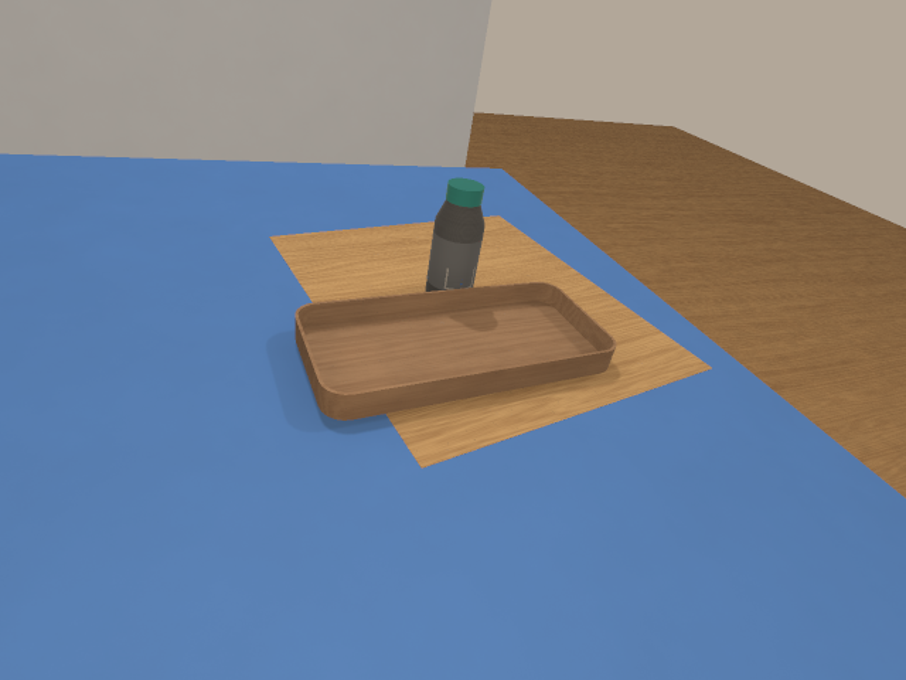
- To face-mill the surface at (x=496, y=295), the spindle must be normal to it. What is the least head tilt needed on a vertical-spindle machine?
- About 90 degrees
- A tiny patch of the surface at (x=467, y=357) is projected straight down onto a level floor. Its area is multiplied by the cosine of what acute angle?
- About 0 degrees
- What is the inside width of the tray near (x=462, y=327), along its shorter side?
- About 10.4 cm
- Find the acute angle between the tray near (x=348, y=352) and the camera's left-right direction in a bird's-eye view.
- About 24 degrees
